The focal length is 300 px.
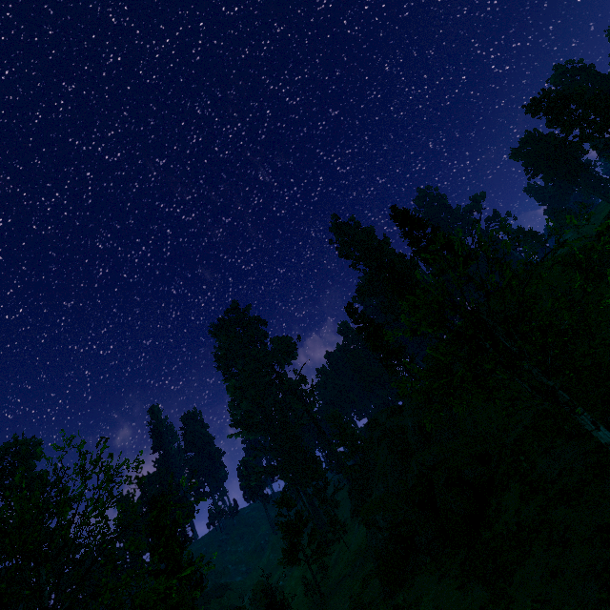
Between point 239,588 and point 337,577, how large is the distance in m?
55.0

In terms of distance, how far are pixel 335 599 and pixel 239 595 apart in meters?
59.3

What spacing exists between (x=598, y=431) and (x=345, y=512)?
248ft

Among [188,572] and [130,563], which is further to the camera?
[130,563]

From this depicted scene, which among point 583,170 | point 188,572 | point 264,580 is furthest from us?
point 583,170

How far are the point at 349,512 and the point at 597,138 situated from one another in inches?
3203

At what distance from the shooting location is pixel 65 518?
1318 centimetres

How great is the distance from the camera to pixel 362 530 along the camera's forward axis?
152 feet

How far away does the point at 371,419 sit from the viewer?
142 ft

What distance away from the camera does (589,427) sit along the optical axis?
30.6ft

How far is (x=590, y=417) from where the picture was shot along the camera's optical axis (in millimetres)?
9367

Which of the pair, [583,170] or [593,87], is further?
[593,87]

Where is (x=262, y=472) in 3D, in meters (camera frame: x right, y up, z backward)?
(-10.48, -41.34, -75.38)

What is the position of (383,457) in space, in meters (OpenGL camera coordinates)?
(9.20, -17.90, -35.69)

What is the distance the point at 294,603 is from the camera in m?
49.5

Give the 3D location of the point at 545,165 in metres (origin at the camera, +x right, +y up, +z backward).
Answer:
(55.92, 32.45, -70.88)

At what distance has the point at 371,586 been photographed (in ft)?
86.9

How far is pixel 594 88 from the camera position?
7181 centimetres

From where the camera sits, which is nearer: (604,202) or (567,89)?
(567,89)

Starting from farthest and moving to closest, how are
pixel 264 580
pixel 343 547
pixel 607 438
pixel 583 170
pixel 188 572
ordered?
pixel 583 170
pixel 264 580
pixel 343 547
pixel 188 572
pixel 607 438

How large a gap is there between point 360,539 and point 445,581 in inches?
1094

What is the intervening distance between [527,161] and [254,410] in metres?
91.5

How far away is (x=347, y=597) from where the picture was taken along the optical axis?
29.5m
